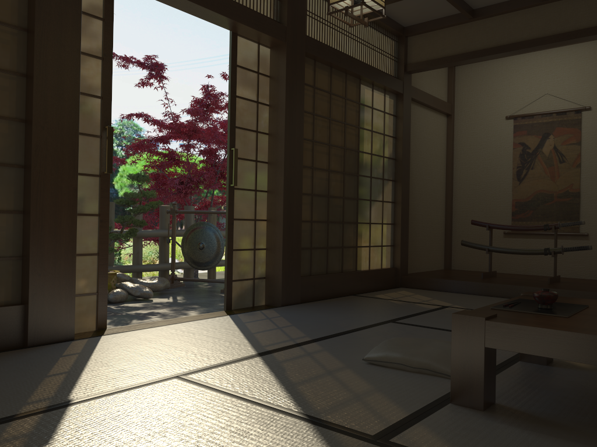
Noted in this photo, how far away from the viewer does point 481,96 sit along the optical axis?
6799 mm

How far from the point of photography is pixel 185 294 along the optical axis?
5.71 meters

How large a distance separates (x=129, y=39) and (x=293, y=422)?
9876 millimetres

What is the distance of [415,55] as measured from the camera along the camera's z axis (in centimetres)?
592

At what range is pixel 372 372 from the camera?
2.41 meters

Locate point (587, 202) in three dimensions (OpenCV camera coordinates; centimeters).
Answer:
(335, -24, 599)

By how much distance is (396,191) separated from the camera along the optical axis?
5.97 meters

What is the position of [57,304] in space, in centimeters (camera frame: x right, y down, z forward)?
(-135, 45, 289)

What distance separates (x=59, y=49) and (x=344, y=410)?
2.45 m

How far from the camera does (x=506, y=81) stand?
6600 millimetres

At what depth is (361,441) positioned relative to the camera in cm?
163

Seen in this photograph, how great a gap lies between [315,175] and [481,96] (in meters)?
3.22

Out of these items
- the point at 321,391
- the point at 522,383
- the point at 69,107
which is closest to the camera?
the point at 321,391

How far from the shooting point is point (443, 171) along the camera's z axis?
6968 mm

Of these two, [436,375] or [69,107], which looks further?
[69,107]

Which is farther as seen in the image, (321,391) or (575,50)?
(575,50)

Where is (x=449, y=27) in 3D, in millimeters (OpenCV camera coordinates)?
(1655, -2152, 5655)

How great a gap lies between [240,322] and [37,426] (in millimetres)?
1928

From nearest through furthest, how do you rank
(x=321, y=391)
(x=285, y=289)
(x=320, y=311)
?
1. (x=321, y=391)
2. (x=320, y=311)
3. (x=285, y=289)

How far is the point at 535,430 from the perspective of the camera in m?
1.75

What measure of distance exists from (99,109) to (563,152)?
5258mm

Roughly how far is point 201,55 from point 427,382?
9.87 meters

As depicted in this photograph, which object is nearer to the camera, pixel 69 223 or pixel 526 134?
pixel 69 223
